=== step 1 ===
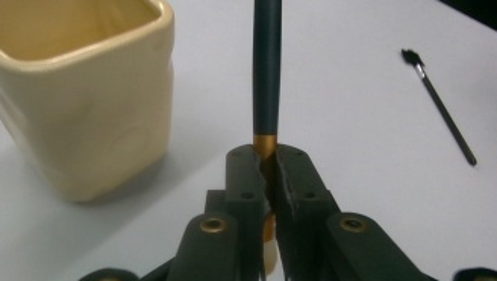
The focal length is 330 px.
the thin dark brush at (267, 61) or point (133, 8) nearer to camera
The thin dark brush at (267, 61).
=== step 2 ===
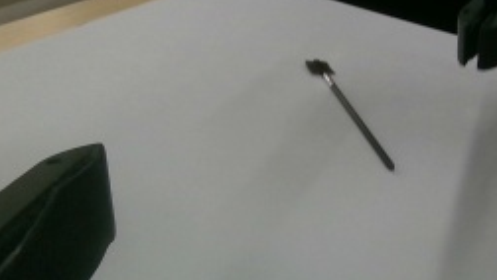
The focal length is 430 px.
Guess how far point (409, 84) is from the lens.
40.7 centimetres.
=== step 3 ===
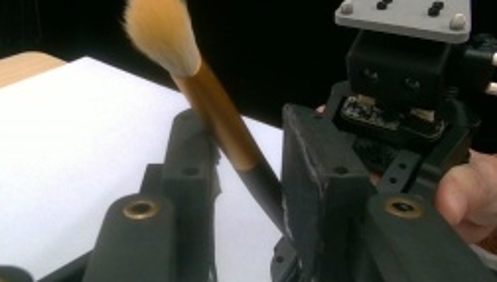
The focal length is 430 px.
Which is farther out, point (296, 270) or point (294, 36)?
Point (294, 36).
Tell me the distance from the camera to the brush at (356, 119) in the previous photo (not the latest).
35.2 centimetres.
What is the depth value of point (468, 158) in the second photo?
32.2 centimetres.
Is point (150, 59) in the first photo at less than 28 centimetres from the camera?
Yes.
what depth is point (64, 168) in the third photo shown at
37.9 centimetres.
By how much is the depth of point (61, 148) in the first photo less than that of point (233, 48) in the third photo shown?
94.1 centimetres.
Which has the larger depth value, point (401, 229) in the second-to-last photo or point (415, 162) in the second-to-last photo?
Point (415, 162) in the second-to-last photo.
